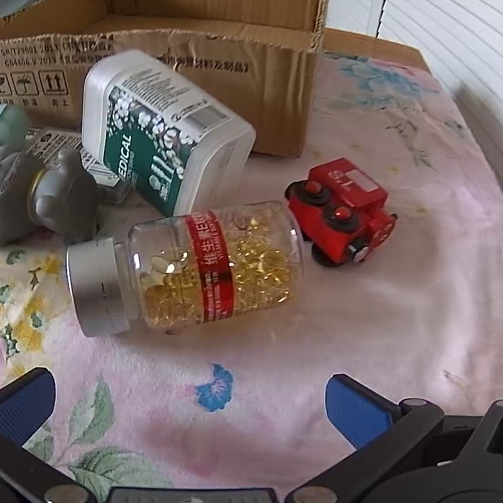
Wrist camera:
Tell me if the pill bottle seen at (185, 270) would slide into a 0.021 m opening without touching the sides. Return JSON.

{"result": false}

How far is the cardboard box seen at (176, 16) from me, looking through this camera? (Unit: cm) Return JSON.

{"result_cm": 41.1}

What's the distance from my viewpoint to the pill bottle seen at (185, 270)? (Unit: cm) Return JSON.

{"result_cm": 15.7}

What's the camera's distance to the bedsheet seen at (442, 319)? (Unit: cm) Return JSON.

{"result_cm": 18.2}

